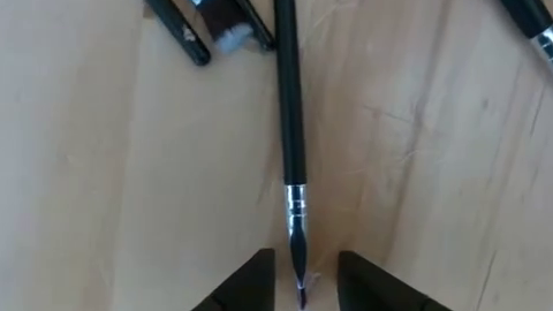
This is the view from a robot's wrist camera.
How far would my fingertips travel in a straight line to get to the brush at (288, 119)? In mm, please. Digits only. 43
